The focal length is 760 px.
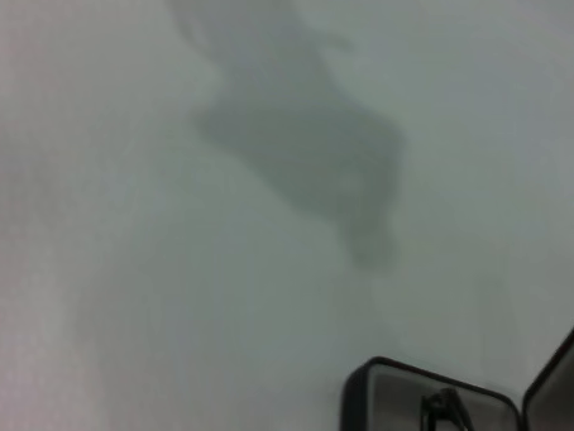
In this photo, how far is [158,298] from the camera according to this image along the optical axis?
236 millimetres

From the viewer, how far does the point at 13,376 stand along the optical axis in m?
0.20

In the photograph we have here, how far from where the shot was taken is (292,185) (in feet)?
0.93

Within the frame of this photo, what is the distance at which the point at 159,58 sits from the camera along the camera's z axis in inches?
11.39

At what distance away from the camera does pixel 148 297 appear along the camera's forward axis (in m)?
0.23

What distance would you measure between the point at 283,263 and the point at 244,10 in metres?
0.12

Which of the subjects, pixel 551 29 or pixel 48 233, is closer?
pixel 48 233

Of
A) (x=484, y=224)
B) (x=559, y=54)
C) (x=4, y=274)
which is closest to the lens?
(x=4, y=274)

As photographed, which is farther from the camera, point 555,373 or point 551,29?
point 551,29

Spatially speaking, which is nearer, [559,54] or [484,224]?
[484,224]

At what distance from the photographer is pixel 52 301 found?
0.716 feet

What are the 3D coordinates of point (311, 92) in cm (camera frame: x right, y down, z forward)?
(1.0, -5.0, 31.4)

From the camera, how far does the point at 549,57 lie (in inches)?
16.53

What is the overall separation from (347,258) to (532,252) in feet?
0.33

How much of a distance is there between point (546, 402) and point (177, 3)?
202 mm

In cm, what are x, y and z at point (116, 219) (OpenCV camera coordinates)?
(-5.3, 0.1, 24.5)

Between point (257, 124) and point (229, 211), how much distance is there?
0.142 ft

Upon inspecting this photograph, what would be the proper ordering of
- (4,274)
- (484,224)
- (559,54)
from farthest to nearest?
1. (559,54)
2. (484,224)
3. (4,274)

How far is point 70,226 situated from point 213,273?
0.05 meters

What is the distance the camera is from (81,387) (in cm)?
20.9

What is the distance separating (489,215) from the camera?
12.81 inches

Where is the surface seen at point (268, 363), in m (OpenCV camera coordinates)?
(-0.006, 0.047, 0.241)

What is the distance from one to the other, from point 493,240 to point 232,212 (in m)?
0.12
